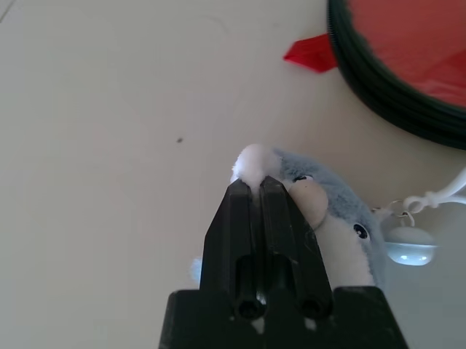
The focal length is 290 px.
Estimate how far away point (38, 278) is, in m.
0.204
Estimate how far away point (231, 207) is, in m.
0.102
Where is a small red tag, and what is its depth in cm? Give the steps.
Position in the image: (313, 54)
Opposite edges: (292, 62), (331, 49)
Apparent size = sqrt((331 - 292)**2 + (62 - 49)**2) = 41 px
Actual size ~ 2.6 cm
Distance from the camera = focal length * actual size / apparent size = 290 * 2.6 / 41 = 18.4 cm
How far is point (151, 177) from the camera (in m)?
0.200
